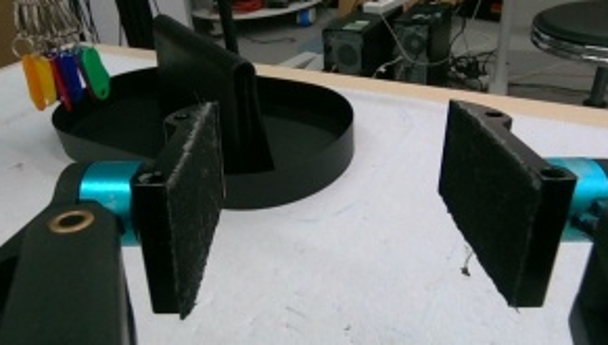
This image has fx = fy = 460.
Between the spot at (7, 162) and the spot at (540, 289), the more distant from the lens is the spot at (7, 162).
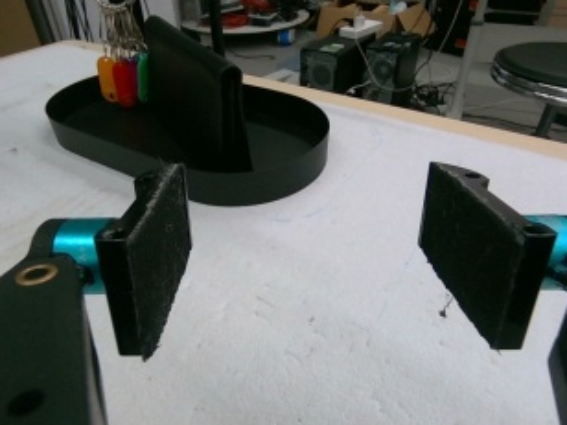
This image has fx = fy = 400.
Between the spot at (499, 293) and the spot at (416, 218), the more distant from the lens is the spot at (416, 218).
